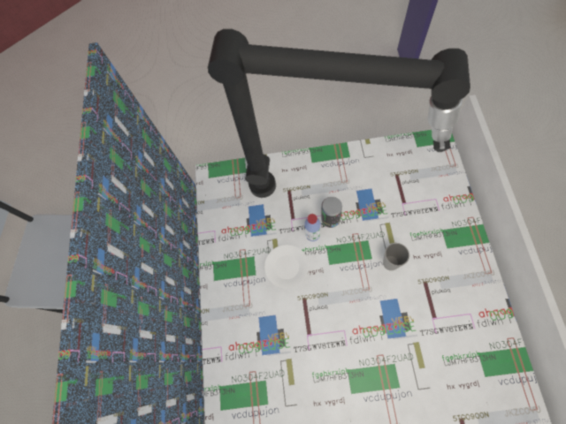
| the cup located at <395, 256> distance to camera | 1.21 m |
| the bottle located at <312, 228> z distance from camera | 1.15 m |
| true distance the cup located at <395, 256> to the can located at <331, 211> | 0.26 m |
| the can located at <331, 211> depth (from camera) | 1.17 m |
| distant one of point <419, 16>, point <271, 184> | Point <419, 16> |
| closer to camera (point <467, 192> vs point <447, 387>) | Point <447, 387> |
| lens-to-point <214, 219> distance | 1.33 m |
| point <398, 80> distance from lens | 0.77 m |
